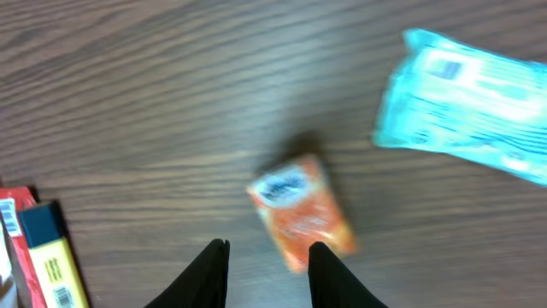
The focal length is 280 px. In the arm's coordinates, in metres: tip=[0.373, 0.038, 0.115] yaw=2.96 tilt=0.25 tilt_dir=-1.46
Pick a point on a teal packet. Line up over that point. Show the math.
Teal packet: pixel (464, 108)
Where the gripper would land: (282, 177)
Offset right in the image ≈ 0.114 m
Offset up in the image ≈ 0.048 m
Image right, in the arm's axes = (cos(yaw), sin(yaw)) = (cos(2.96), sin(2.96)) = (-0.984, 0.181)
Image up, in the arm's axes = (-sin(yaw), cos(yaw)) = (-0.181, -0.984)
Move = offset right × image right + offset up × image up = 0.114 × (-0.984, 0.181) + 0.048 × (-0.181, -0.984) = (-0.121, -0.027) m
New position = tip + move = (0.373, 0.038) + (-0.121, -0.027) = (0.252, 0.011) m
Distance to move = √((-0.121)² + (-0.027)²) = 0.124 m
Lined up before moving (within 0.02 m)? 0.124 ≥ 0.02, so no
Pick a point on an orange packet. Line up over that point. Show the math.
Orange packet: pixel (301, 215)
Where the gripper would land: (282, 177)
Offset right in the image ≈ 0.014 m
Offset up in the image ≈ -0.026 m
Image right, in the arm's axes = (cos(yaw), sin(yaw)) = (cos(2.96), sin(2.96)) = (-0.984, 0.181)
Image up, in the arm's axes = (-sin(yaw), cos(yaw)) = (-0.181, -0.984)
Move = offset right × image right + offset up × image up = 0.014 × (-0.984, 0.181) + (-0.026) × (-0.181, -0.984) = (-0.009, 0.028) m
New position = tip + move = (0.373, 0.038) + (-0.009, 0.028) = (0.364, 0.066) m
Distance to move = √((-0.009)² + 0.028²) = 0.029 m
Lined up before moving (within 0.02 m)? 0.029 ≥ 0.02, so no
